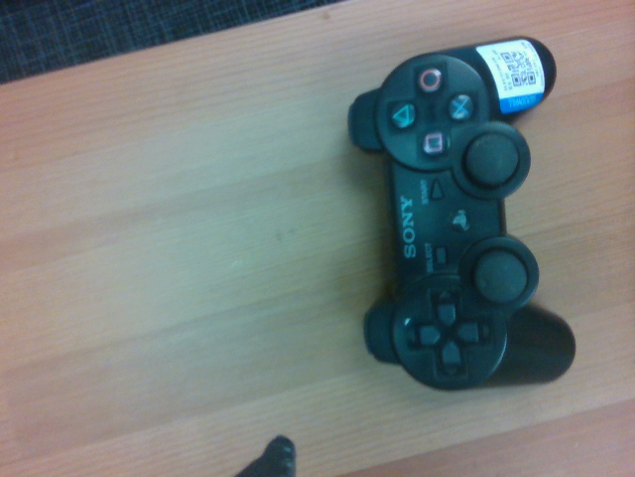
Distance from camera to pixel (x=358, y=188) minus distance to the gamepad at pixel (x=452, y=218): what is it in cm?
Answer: With the gamepad at pixel (x=452, y=218) set to zero depth, pixel (x=358, y=188) sits at 3.8 cm.
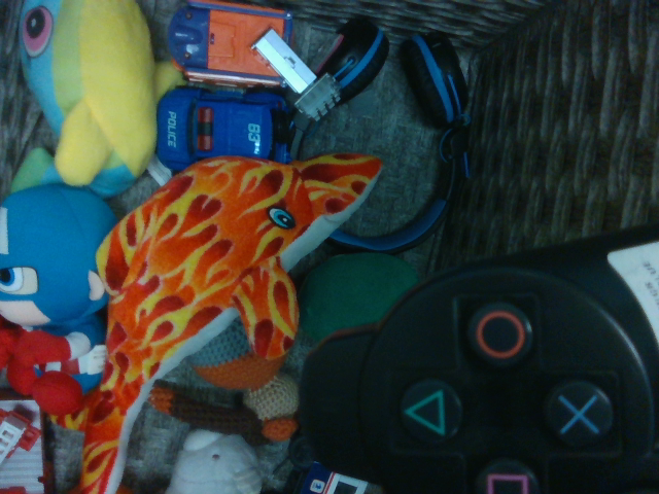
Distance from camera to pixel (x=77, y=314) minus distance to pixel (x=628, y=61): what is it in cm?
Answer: With pixel (x=628, y=61) set to zero depth, pixel (x=77, y=314) sits at 9.3 cm.
